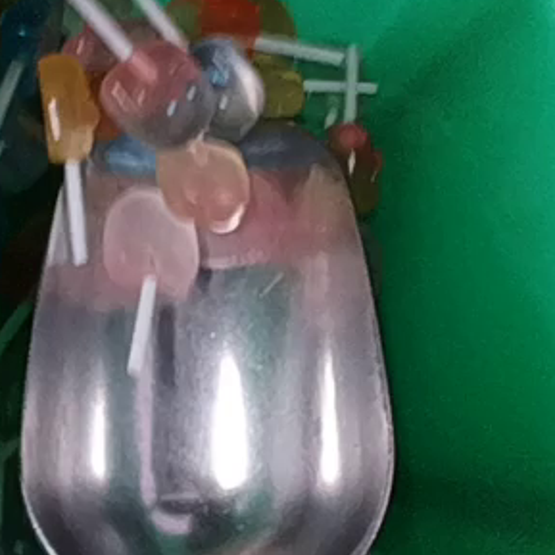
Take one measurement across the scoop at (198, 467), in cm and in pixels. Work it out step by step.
Real span ≈ 5.5 cm
Edges: (27, 508), (390, 423)
Span in pixels = √((390 - 27)² + (508 - 423)²) = 373 px
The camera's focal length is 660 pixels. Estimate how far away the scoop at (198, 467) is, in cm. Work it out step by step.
Distance = focal length × real span / span in pixels = 660 × 5.5 / 373 = 9.7 cm
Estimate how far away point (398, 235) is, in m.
0.15
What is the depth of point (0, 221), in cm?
13.1
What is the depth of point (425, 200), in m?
0.14
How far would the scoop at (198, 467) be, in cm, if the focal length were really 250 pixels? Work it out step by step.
Distance = focal length × real span / span in pixels = 250 × 5.5 / 373 = 3.7 cm
